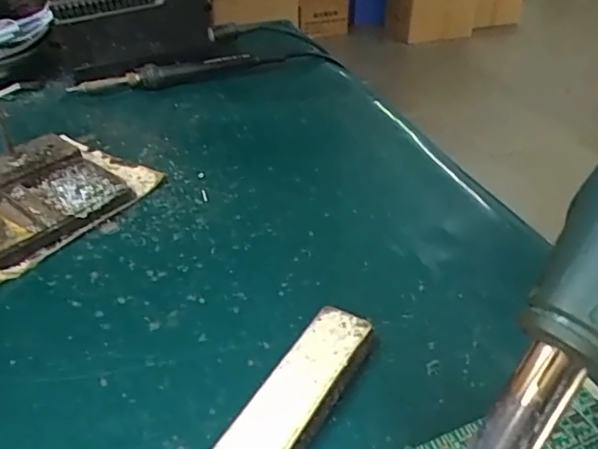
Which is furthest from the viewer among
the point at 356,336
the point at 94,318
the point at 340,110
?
the point at 340,110

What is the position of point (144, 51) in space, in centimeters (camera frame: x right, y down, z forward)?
(-15.6, -17.3, 56.1)

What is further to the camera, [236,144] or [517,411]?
[236,144]

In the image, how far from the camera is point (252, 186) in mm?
417

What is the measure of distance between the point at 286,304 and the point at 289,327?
1.7 cm

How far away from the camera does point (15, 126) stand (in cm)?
50.9

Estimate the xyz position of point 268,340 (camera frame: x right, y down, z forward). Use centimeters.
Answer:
(-1.6, 6.2, 30.0)

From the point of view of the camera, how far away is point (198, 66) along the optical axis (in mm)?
571

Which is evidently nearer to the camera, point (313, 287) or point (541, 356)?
point (541, 356)

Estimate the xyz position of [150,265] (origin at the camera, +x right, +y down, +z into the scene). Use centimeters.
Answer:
(-9.3, 2.6, 34.9)

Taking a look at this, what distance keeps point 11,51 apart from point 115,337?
0.39 meters

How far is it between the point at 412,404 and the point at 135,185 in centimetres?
26.1

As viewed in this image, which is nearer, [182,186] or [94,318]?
[94,318]

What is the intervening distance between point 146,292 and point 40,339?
61 mm

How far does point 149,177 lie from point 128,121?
0.11 m

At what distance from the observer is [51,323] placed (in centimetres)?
30.7

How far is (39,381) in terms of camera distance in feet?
0.91

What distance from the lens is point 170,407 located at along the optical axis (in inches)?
10.47

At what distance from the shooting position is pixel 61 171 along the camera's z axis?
0.41 metres

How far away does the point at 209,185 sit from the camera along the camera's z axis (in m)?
0.42

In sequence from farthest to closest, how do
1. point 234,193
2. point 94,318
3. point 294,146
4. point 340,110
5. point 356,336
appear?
point 340,110
point 294,146
point 234,193
point 94,318
point 356,336

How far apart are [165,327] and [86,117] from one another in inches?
11.06

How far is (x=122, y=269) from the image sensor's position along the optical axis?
0.35 meters
